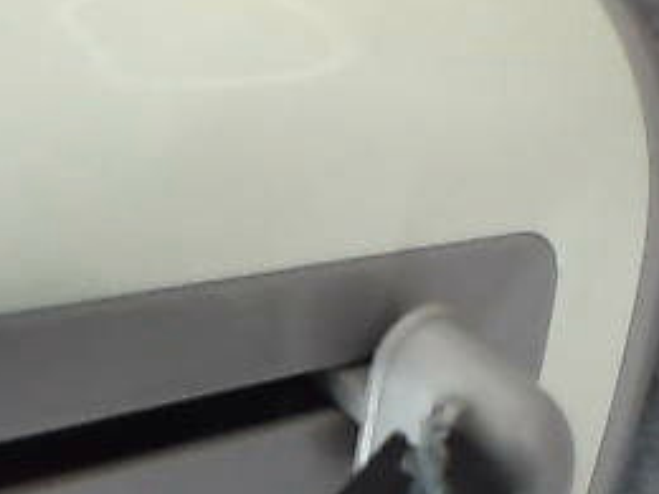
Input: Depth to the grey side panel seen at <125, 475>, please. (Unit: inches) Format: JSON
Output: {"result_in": 5.1}
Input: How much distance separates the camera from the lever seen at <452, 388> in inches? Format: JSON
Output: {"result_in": 5.2}
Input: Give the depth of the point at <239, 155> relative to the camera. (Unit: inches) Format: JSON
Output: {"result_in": 5.0}
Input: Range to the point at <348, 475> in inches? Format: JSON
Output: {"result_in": 5.9}
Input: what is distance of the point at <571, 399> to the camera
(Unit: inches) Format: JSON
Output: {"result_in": 6.6}
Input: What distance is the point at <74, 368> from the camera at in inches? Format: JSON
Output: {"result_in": 4.7}
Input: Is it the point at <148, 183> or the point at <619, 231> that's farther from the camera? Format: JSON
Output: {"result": "point at <619, 231>"}
